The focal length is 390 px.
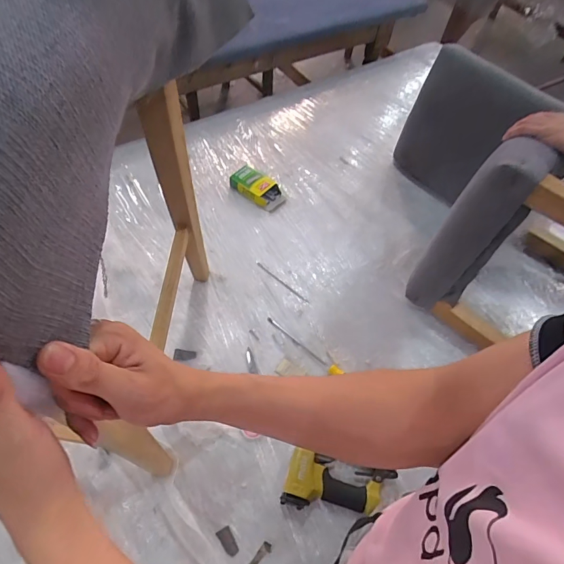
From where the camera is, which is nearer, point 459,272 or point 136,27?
point 136,27

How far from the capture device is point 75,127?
0.765 ft

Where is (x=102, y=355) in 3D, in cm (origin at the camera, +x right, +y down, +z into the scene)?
(-11.6, 4.8, 25.6)

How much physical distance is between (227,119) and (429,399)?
118.0cm

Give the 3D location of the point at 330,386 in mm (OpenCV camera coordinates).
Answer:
(43, 91, 345)

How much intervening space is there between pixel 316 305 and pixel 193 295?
0.288 meters

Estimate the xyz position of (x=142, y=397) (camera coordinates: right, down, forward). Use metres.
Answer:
(-0.094, 0.078, 0.264)

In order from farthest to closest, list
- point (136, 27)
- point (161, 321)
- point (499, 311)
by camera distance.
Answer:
point (499, 311)
point (161, 321)
point (136, 27)

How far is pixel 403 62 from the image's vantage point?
1.652 metres

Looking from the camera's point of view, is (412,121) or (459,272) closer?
(459,272)

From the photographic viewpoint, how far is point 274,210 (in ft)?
3.542

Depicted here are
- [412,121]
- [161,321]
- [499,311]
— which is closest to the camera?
[161,321]

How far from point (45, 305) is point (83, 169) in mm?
87

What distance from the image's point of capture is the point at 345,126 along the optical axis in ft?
4.375

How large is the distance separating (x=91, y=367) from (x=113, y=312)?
0.681 metres

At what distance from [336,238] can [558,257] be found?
2.005ft

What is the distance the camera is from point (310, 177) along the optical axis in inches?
45.34

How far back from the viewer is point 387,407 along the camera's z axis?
33.8 cm

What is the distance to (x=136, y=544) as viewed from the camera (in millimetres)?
655

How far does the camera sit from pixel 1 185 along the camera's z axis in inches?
7.45

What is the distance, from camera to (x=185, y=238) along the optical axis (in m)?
0.709

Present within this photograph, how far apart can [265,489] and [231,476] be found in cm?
6.6

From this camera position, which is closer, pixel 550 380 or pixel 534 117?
pixel 550 380
